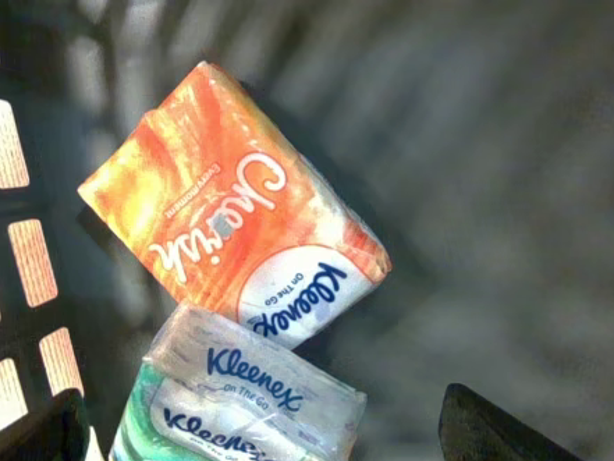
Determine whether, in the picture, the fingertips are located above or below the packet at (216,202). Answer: Below.
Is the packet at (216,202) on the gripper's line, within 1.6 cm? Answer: No.
